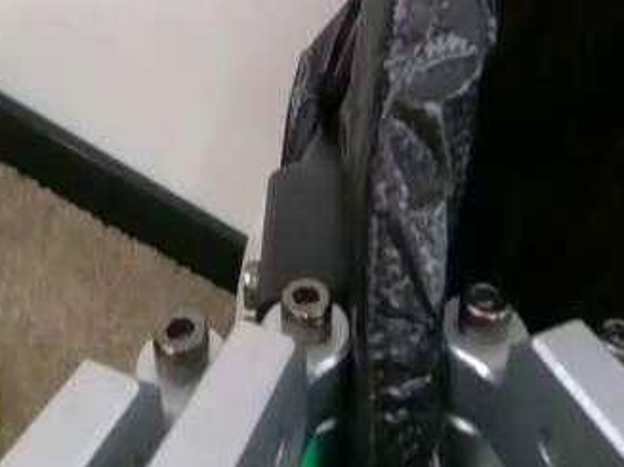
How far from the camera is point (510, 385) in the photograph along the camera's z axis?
87 mm

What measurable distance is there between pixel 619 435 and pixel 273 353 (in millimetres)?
41

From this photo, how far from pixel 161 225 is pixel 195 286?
5.2cm

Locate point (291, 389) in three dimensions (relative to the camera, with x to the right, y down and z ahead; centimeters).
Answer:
(-0.3, 1.5, 8.4)

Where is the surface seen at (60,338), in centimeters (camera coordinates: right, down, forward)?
(-19.1, 5.9, 47.2)

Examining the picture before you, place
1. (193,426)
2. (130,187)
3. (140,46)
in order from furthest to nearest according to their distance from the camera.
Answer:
(130,187) > (140,46) > (193,426)

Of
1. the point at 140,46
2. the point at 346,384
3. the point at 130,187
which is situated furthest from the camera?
the point at 130,187

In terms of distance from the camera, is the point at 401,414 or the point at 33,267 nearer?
the point at 401,414

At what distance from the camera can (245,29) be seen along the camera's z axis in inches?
16.70

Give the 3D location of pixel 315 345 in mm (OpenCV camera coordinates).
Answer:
(1, 12, 93)

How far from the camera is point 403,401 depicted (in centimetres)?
9.2

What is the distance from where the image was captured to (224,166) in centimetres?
49.7

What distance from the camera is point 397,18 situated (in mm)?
92

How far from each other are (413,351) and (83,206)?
19.09 inches

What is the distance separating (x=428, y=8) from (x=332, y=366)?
0.140 feet

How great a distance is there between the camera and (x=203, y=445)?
0.231 ft

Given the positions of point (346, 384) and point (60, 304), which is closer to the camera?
point (346, 384)

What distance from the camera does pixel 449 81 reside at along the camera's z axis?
9.2 centimetres

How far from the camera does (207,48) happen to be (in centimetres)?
43.6

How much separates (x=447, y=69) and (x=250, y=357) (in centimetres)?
4.3

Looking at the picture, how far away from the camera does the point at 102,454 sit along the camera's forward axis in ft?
0.241
